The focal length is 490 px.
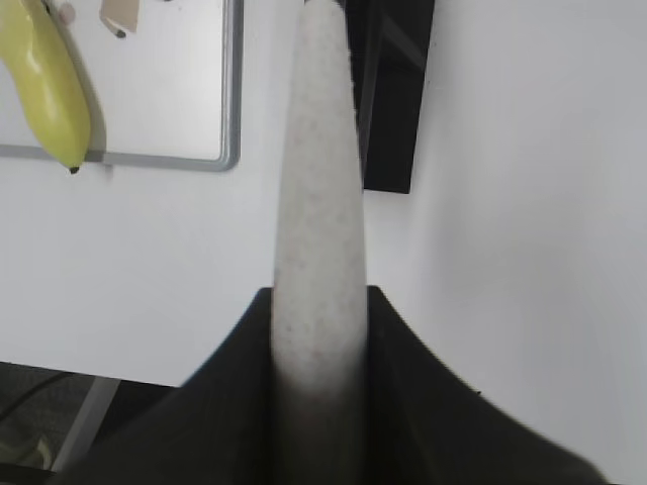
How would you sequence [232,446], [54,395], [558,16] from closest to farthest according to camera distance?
1. [232,446]
2. [558,16]
3. [54,395]

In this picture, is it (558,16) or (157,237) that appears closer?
(558,16)

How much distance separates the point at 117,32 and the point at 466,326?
0.29 meters

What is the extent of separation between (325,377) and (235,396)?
1.7cm

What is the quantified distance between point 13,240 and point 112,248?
0.239ft

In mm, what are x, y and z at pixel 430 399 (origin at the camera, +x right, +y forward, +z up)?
(15, 74, -26)

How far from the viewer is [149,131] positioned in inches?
12.73

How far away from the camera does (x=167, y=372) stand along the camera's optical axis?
36.6 cm

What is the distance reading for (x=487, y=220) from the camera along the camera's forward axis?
1.056 ft

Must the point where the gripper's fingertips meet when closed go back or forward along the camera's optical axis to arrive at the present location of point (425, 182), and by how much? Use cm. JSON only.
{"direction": "forward", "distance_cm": 19.9}

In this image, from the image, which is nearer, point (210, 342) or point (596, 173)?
point (596, 173)

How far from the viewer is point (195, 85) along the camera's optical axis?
0.31 meters

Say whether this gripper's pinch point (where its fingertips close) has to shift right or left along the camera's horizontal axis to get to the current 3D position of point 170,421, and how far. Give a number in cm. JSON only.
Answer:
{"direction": "left", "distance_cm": 2.0}

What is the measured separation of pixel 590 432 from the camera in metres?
0.35

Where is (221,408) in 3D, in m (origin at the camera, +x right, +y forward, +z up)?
(-0.015, 0.072, -0.027)

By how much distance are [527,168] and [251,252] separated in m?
0.19

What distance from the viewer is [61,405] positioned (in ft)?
3.82

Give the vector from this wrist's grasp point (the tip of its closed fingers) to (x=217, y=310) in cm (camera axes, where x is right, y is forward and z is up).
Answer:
(-7.5, 23.1, -3.6)

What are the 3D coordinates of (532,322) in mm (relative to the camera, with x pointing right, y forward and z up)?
(138, 334, -66)

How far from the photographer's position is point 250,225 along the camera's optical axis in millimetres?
337

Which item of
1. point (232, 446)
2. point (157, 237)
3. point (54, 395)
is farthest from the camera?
point (54, 395)

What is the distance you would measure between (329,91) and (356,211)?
0.079 ft

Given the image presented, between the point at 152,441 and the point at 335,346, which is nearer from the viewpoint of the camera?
the point at 152,441

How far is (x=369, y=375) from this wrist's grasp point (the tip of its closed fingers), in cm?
3.0

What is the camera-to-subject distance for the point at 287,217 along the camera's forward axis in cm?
9.2

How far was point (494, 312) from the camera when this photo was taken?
1.098ft

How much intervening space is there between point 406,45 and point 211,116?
0.14 meters
